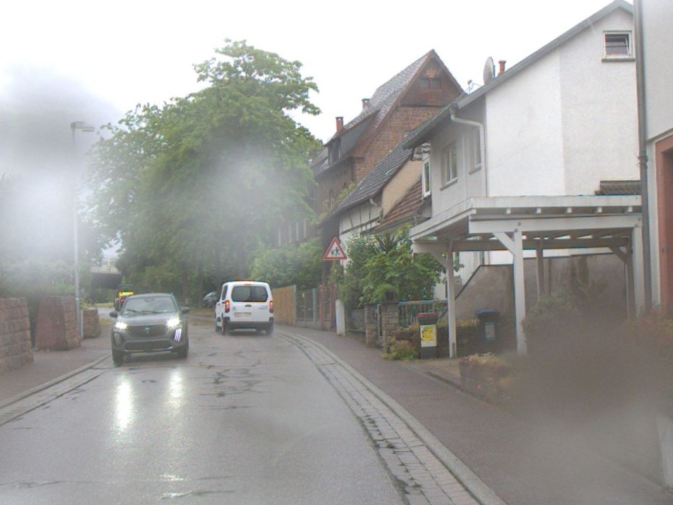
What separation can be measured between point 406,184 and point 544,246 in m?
18.8

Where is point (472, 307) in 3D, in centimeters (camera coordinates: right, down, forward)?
(302, 116, 2263)

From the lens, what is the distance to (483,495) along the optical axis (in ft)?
25.1

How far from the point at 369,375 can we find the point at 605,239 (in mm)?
6664

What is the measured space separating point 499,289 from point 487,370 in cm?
956

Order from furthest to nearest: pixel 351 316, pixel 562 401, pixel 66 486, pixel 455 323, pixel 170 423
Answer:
1. pixel 351 316
2. pixel 455 323
3. pixel 170 423
4. pixel 562 401
5. pixel 66 486

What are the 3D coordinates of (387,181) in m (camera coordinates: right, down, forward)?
(2.00, -2.64, 39.83)

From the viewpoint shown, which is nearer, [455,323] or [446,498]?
[446,498]

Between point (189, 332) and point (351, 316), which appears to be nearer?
point (189, 332)

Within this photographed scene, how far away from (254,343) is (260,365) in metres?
8.05

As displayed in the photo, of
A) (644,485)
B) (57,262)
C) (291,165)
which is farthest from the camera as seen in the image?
(291,165)

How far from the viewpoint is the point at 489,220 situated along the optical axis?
15819mm

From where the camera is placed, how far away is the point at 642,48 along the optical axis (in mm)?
14942

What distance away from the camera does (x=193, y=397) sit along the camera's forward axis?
14781mm

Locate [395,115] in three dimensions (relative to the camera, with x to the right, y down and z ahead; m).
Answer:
(4.07, -9.02, 71.26)

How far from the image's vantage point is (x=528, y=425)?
10.7 meters

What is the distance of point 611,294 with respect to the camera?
22643mm

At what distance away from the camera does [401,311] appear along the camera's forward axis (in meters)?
27.0

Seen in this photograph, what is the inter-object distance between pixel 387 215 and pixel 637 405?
31465mm

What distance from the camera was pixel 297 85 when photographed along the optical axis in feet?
202

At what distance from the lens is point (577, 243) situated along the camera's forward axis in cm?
2158

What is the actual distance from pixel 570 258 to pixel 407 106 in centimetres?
4978

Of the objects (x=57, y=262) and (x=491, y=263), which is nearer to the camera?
(x=491, y=263)
